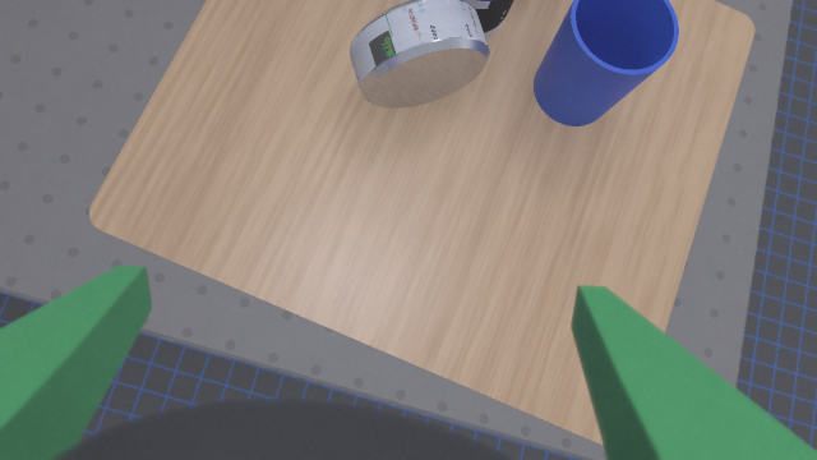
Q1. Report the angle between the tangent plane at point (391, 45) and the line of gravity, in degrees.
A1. 55

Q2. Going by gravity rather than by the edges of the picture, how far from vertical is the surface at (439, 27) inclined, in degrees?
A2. 84

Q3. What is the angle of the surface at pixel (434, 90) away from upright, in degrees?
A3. 0

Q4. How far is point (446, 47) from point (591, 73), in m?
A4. 0.089

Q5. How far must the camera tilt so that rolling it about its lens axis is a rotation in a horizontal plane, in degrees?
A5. 16

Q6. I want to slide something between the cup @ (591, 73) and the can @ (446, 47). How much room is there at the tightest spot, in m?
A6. 0.041

